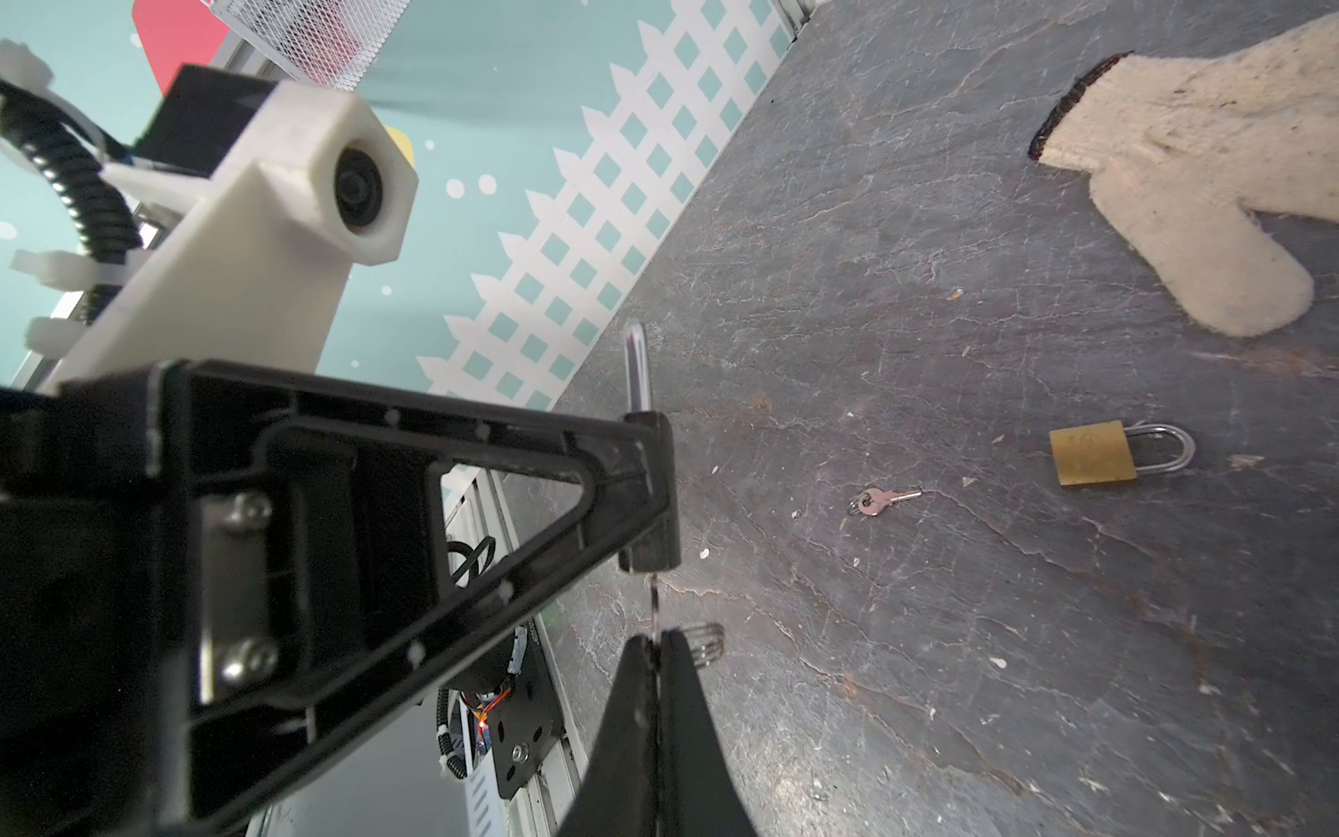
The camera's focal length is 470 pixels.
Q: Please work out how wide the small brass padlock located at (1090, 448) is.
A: Approximately 0.022 m.
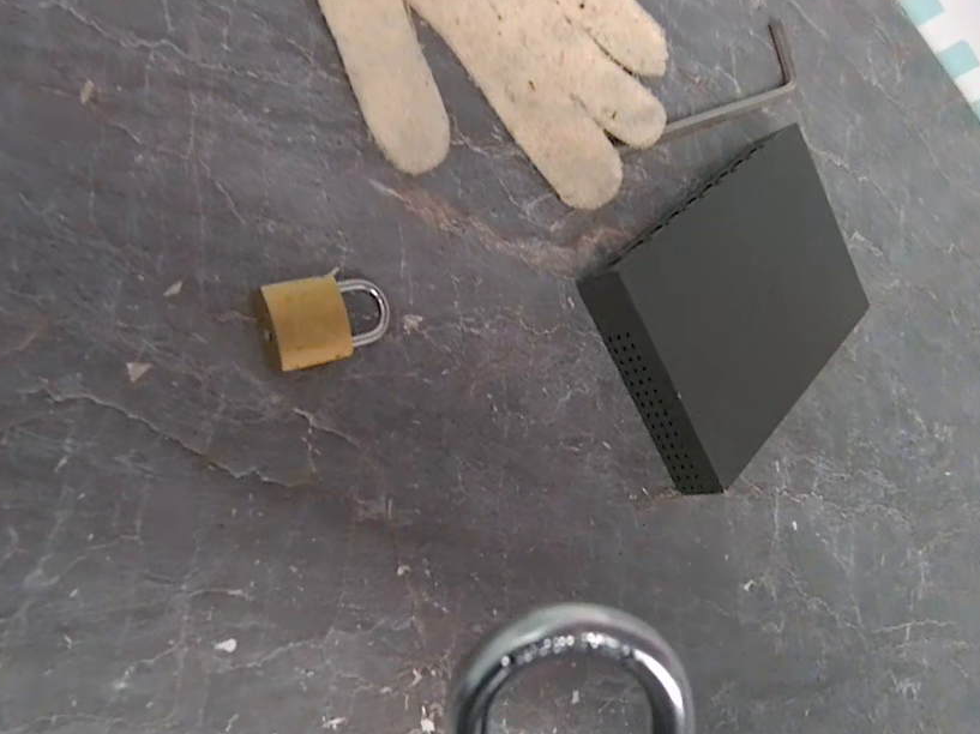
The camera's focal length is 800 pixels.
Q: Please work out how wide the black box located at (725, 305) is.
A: Approximately 0.105 m.
